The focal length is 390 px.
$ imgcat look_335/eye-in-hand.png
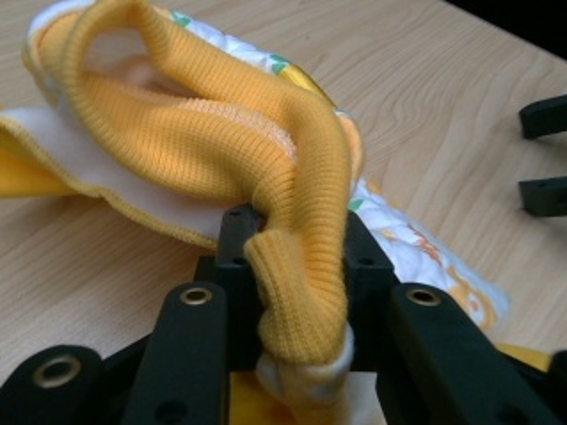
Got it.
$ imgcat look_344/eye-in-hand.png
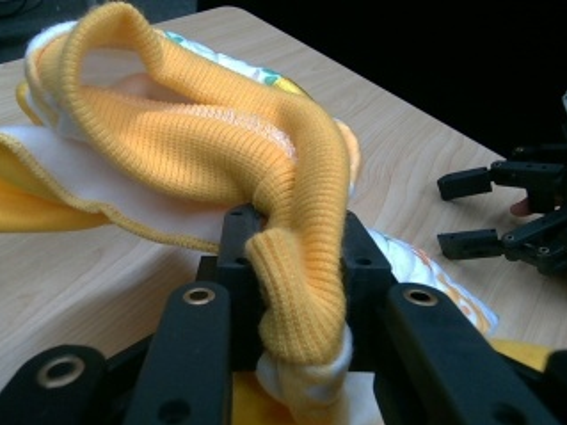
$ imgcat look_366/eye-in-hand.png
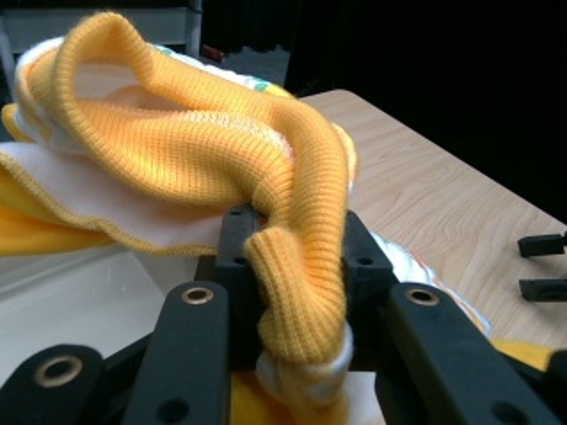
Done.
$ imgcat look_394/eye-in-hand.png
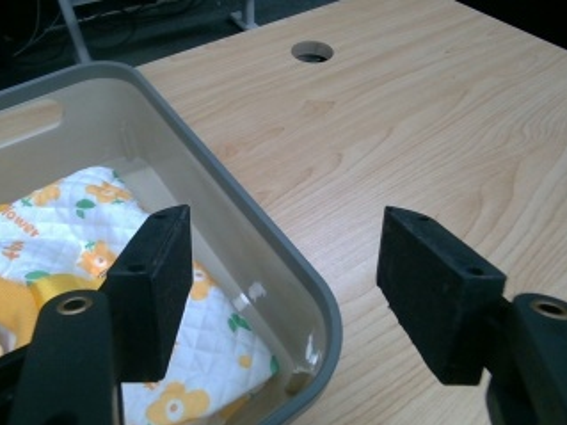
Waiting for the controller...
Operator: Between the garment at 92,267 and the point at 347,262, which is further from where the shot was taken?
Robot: the point at 347,262
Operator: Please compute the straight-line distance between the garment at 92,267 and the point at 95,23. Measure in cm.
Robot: roughly 178cm
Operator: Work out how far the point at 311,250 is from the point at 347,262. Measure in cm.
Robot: roughly 3cm
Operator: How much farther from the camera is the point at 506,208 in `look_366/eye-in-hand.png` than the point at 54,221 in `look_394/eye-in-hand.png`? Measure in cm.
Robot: 29cm
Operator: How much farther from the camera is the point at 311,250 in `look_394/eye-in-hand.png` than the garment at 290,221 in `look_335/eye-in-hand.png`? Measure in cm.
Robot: 19cm
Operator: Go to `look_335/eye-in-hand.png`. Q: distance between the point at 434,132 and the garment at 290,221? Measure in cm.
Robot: roughly 21cm
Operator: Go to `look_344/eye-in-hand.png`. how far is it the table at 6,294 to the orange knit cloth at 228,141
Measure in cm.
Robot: roughly 19cm
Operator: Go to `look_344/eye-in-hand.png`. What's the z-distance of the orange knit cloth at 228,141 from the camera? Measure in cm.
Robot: roughly 10cm
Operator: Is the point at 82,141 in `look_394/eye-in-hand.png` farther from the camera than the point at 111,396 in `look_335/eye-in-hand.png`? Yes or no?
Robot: yes
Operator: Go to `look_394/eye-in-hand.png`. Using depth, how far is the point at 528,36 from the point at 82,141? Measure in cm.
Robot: roughly 52cm
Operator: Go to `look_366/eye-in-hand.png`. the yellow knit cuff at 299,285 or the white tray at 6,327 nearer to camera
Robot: the yellow knit cuff
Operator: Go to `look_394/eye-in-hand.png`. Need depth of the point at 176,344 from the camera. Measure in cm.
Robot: roughly 20cm
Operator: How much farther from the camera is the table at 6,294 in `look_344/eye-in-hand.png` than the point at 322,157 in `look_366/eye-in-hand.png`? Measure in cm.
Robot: 11cm
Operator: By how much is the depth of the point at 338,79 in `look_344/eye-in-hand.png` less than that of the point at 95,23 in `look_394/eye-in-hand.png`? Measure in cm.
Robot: 116cm
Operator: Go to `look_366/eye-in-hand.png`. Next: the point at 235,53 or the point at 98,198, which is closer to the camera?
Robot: the point at 98,198
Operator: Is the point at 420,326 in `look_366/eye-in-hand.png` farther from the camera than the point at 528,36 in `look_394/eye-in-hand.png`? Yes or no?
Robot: no
